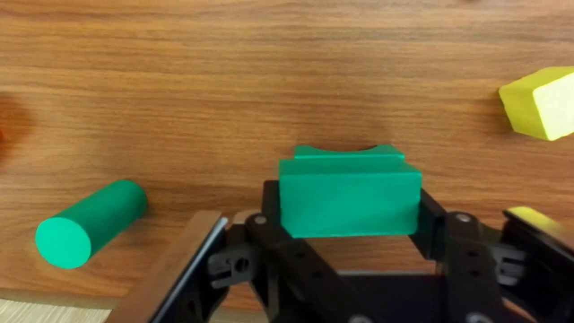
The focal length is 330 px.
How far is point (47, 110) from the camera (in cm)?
22.7
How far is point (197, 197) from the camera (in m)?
0.235
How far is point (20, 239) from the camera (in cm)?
25.5
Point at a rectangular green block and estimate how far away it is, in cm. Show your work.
Position in the image: (350, 196)
Edges: (280, 193), (420, 189)
Apparent size = √((420 - 280)² + (193 - 189)²) = 140 px
Real size ≈ 6.1 cm
Distance = focal length · real size / apparent size = 330 · 6.1 / 140 = 14.4 cm
